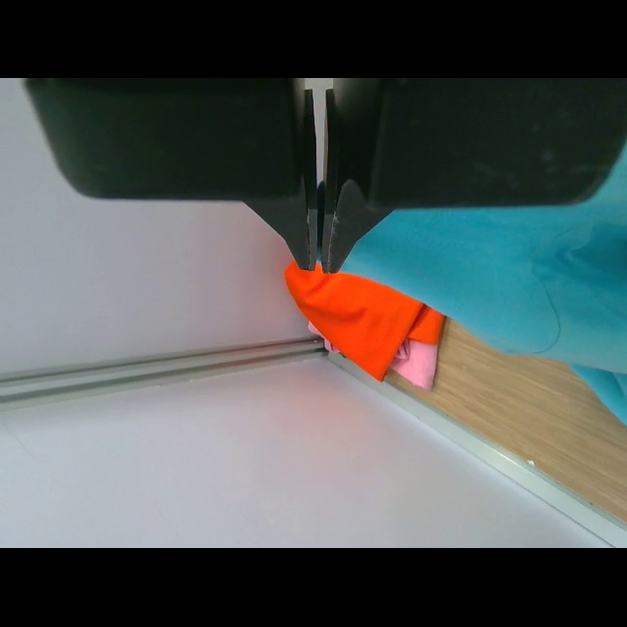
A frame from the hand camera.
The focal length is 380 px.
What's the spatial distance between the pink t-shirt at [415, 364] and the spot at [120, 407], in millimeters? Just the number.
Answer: 366
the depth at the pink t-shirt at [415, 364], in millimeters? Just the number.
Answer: 498
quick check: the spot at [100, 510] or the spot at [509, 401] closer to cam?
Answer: spot at [100, 510]
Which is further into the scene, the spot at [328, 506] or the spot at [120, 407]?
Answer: spot at [120, 407]
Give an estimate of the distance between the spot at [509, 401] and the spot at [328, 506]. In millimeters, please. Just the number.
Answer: 233
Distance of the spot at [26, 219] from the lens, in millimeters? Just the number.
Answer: 379
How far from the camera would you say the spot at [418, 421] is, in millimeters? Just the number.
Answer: 536
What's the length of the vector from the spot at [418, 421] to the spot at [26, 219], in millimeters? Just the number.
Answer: 523
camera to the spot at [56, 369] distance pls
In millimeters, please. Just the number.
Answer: 443
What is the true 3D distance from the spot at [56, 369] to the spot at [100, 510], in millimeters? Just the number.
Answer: 204
